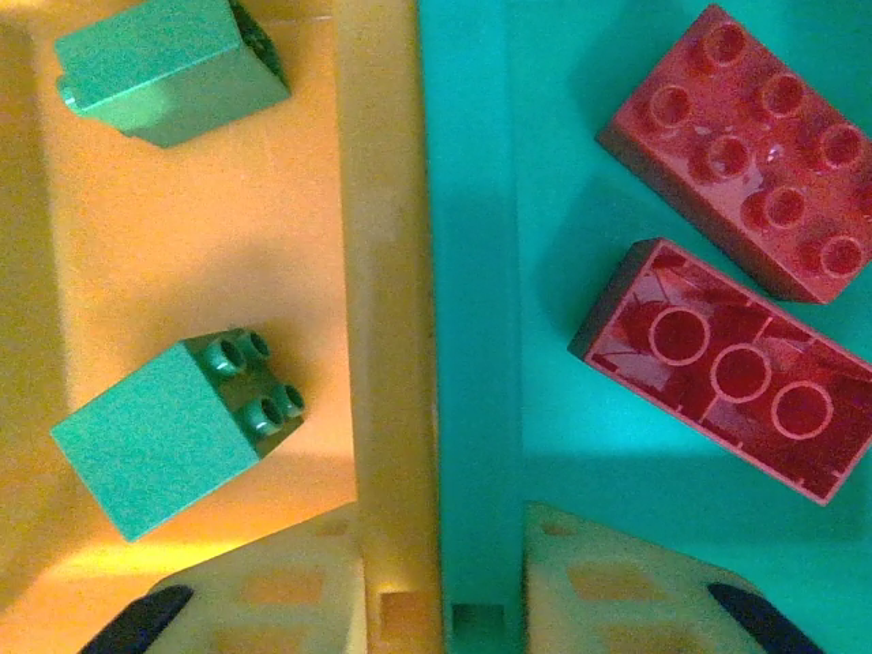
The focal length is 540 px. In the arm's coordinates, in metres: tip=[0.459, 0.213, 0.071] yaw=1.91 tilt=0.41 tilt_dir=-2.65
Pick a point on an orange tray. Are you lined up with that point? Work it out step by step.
Orange tray: pixel (382, 205)
Spot straight below the gripper: (445, 530)
Error right in the picture ≈ -0.005 m
Error up in the picture ≈ 0.051 m
Picture right, in the arm's axes = (cos(yaw), sin(yaw)) = (cos(1.91), sin(1.91)) = (-0.333, 0.943)
Picture up, in the arm's axes = (-sin(yaw), cos(yaw)) = (-0.943, -0.333)
Move = error right × picture right + error up × picture up = -0.005 × (-0.333, 0.943) + 0.051 × (-0.943, -0.333) = (-0.046, -0.022) m
Target = tip + move = (0.459, 0.213) + (-0.046, -0.022) = (0.413, 0.191) m
Distance to move = √((-0.046)² + (-0.022)²) = 0.051 m
Lined up (within 0.02 m)? 0.051 ≥ 0.02, so no
